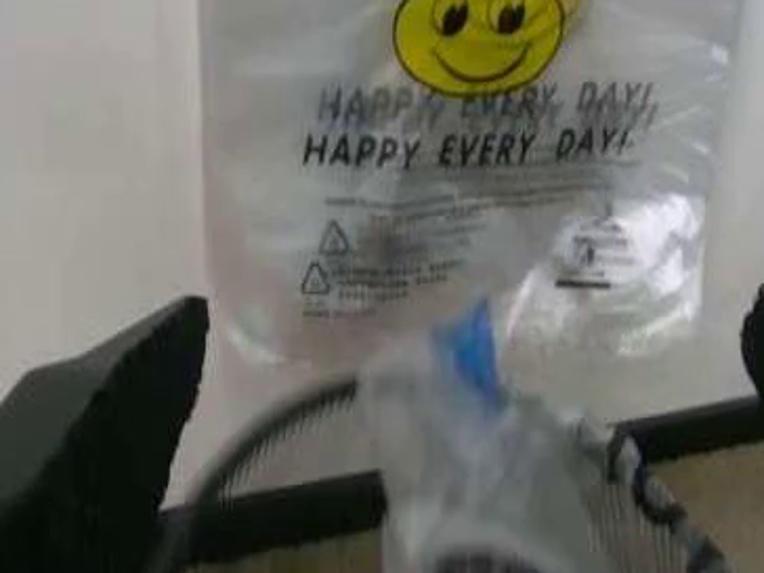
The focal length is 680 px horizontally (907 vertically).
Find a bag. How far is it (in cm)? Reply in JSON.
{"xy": [469, 13], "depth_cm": 39.3}
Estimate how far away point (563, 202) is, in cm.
46.1
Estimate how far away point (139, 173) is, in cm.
41.4
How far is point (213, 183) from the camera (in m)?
0.40
